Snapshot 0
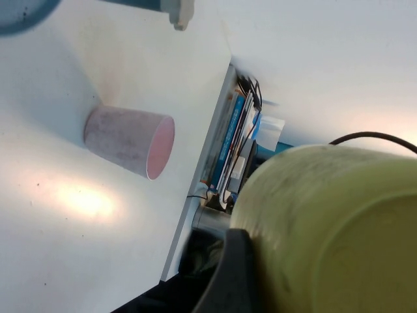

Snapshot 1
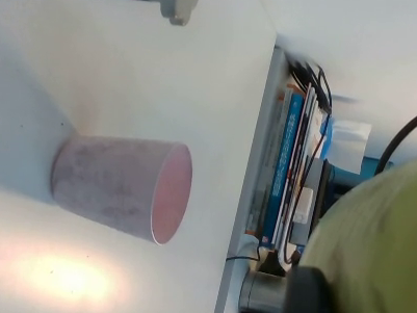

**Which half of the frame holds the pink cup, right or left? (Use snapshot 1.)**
Left.

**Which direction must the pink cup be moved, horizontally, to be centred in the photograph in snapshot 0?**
Right.

